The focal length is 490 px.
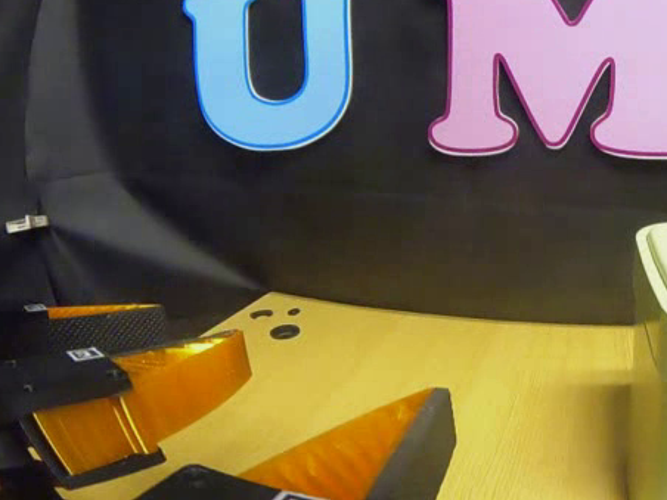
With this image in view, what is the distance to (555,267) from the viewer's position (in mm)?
620

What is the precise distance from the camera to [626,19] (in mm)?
389

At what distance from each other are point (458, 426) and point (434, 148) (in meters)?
0.400

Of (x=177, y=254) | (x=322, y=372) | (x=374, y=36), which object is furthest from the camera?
(x=177, y=254)

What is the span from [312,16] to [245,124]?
0.681ft

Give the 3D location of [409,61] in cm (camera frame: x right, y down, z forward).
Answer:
(8.0, -26.5, 54.9)

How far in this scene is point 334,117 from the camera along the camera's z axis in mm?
633

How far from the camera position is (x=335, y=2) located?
55.0 centimetres

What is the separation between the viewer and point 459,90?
0.534 m

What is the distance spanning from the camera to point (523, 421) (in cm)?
50.8

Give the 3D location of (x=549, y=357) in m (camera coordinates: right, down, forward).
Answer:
(0.299, 0.185, 0.621)

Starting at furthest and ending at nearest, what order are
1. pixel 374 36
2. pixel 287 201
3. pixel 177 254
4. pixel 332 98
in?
1. pixel 177 254
2. pixel 287 201
3. pixel 332 98
4. pixel 374 36

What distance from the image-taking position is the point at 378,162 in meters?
0.649

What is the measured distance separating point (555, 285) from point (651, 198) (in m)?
0.216

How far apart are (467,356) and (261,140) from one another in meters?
0.473

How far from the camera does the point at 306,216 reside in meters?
0.773

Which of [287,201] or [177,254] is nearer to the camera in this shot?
[287,201]

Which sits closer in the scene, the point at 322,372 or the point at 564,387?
the point at 564,387

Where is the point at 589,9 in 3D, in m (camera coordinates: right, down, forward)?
(0.259, -0.309, 0.406)

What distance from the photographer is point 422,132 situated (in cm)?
59.1

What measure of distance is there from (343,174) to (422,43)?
9.56 inches

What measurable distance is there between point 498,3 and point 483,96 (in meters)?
0.131
